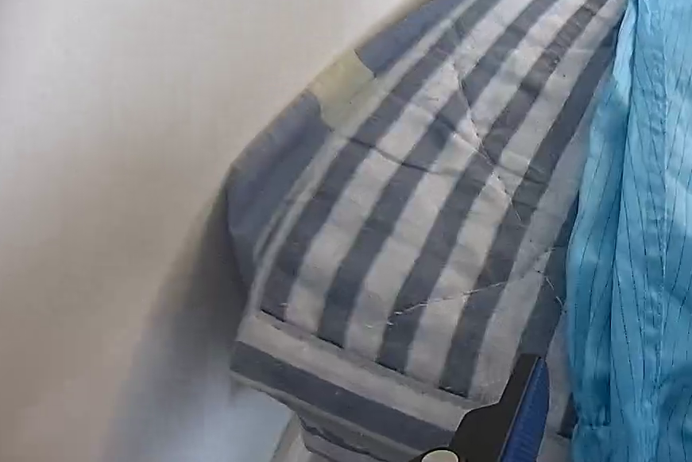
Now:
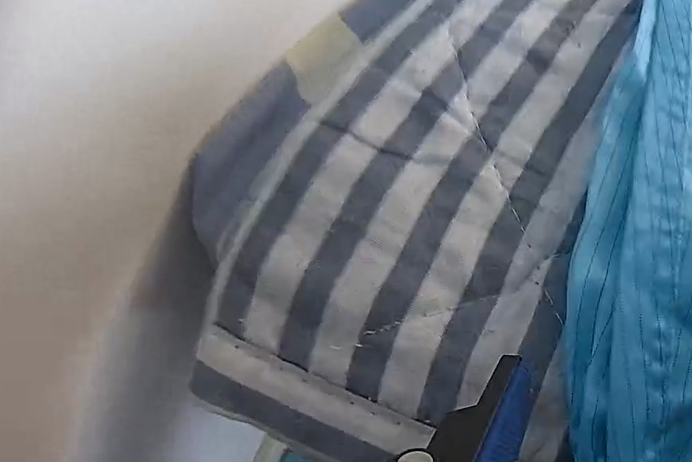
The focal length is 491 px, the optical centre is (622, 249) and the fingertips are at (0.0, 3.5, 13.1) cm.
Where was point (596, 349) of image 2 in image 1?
[593, 319]
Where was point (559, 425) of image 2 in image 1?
[564, 389]
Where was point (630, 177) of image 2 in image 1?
[619, 179]
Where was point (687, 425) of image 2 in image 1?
[677, 384]
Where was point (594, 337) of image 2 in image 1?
[591, 310]
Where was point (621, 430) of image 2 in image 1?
[622, 384]
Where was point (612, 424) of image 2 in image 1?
[614, 380]
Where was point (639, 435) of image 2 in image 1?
[638, 387]
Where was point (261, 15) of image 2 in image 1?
[283, 54]
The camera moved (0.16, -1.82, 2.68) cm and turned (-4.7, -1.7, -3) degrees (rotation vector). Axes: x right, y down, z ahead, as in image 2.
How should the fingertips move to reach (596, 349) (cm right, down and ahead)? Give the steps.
Same point in image 1: (593, 319)
Lens distortion: small
With the camera's turn undone = (593, 319) rotated by (4.7, 1.7, 3) degrees = (605, 277)
Parallax in y = 277 - 349 = -72 px
Pixels from centre = 277 - 249 = 28 px
Depth = (focal length · move down - pixels from centre · move ahead) / parallax = (491 · (-1.82) - 28 · 2.68) / (-72) = (-893.62 - 75.04) / (-72) = -968.66 / (-72) = 13.5 cm
Right of the camera = (x - centre x) · depth / focal length = (596 - 622) · 13.5 / 491 = -0.7 cm
Down from the camera = (y - centre y) · depth / focal length = (349 - 249) · 13.5 / 491 = 2.7 cm
Offset = (right, down, depth) - fingertips = (-0.7, 2.7, 13.5) - (0.0, 3.5, 13.1) = (-0.7, -0.8, 0.4) cm
Between the fingers? maybe
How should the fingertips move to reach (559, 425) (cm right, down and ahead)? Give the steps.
Same point in image 1: (564, 389)
Lens distortion: small
With the camera's turn undone = (564, 389) rotated by (4.7, 1.7, 3) degrees = (574, 343)
Parallax in y = 343 - 425 = -82 px
Pixels from centre = 343 - 249 = 94 px
Depth = (focal length · move down - pixels from centre · move ahead) / parallax = (491 · (-1.82) - 94 · 2.68) / (-82) = (-893.62 - 251.92) / (-82) = -1145.54 / (-82) = 14.0 cm
Right of the camera ≈ -1.9 cm
Down from the camera ≈ 5.3 cm
Offset = (right, down, depth) - fingertips = (-1.9, 5.3, 14.0) - (0.0, 3.5, 13.1) = (-1.9, 1.8, 0.9) cm
Between the fingers? no
